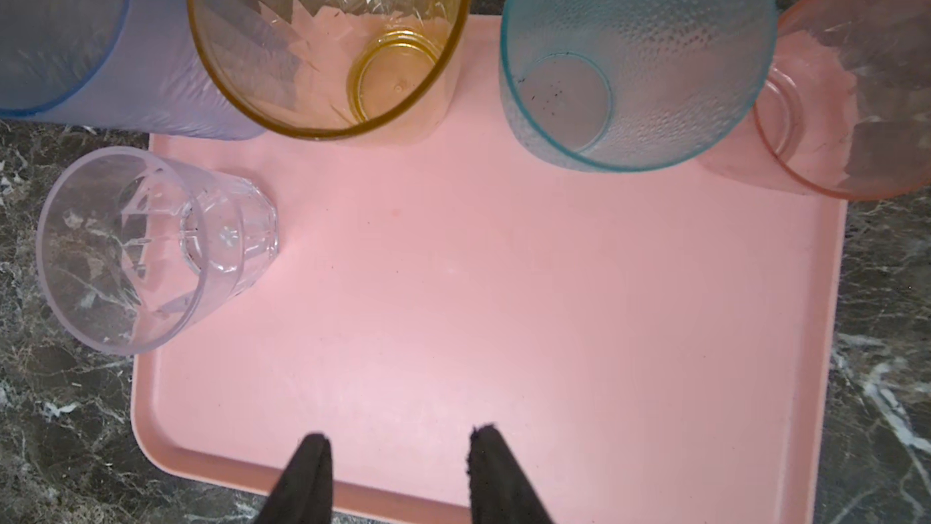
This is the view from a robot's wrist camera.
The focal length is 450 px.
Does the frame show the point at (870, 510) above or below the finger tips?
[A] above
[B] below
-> [B] below
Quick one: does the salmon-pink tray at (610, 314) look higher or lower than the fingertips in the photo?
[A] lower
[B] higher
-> [B] higher
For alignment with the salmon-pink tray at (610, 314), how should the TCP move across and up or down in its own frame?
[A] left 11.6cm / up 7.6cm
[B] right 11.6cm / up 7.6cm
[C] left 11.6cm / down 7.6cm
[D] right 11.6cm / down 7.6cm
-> [D] right 11.6cm / down 7.6cm
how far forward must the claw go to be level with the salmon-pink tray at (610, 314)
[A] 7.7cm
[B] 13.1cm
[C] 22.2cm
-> [B] 13.1cm
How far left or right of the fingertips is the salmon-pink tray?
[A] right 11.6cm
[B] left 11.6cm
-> [A] right 11.6cm
